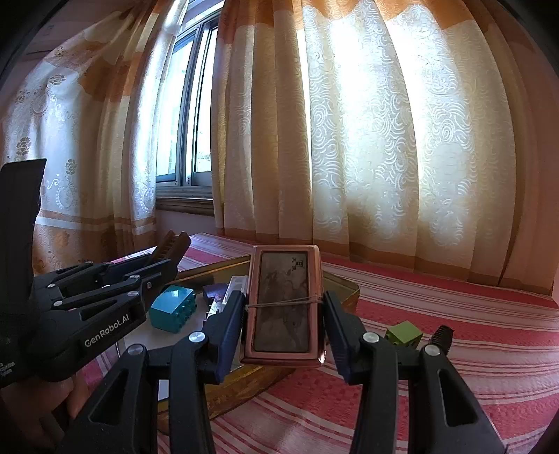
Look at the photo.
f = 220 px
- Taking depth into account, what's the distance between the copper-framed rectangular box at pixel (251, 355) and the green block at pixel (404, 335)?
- 19.2 centimeters
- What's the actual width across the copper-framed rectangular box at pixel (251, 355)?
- 3.8 centimeters
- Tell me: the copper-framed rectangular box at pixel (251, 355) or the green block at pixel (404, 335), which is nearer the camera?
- the copper-framed rectangular box
